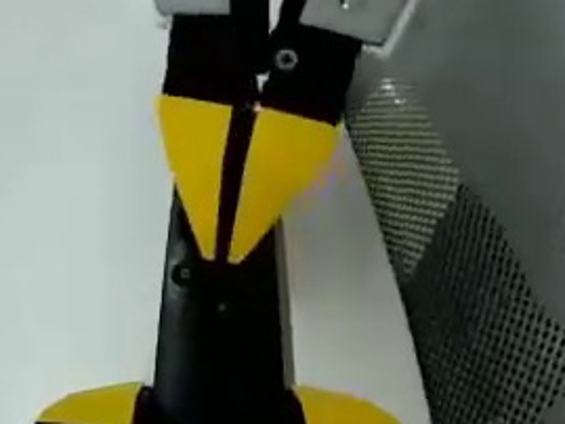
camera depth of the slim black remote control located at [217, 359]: 112 millimeters.
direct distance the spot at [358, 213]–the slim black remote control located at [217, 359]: 95 millimeters.
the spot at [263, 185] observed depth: 118 millimeters.
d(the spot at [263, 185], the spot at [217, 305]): 36 millimeters.
